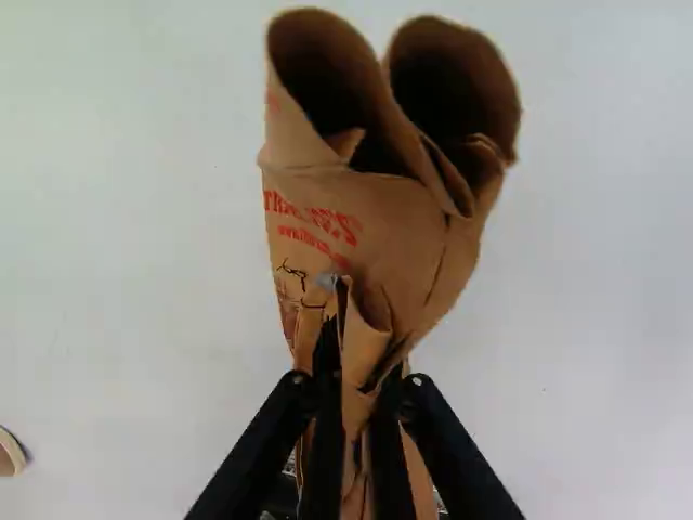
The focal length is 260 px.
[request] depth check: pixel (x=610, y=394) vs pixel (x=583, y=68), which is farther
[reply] pixel (x=610, y=394)
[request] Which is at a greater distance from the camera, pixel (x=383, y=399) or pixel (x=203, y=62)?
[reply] pixel (x=203, y=62)
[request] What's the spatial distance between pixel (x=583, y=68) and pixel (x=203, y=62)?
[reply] about 640 millimetres
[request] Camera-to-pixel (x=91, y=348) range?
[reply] about 543 millimetres
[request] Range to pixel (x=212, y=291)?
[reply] about 512 millimetres
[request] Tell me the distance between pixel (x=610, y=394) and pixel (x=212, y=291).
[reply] about 904 millimetres
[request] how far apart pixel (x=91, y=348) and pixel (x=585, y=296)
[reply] about 1042 millimetres
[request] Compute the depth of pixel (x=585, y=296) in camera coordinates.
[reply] about 515 millimetres
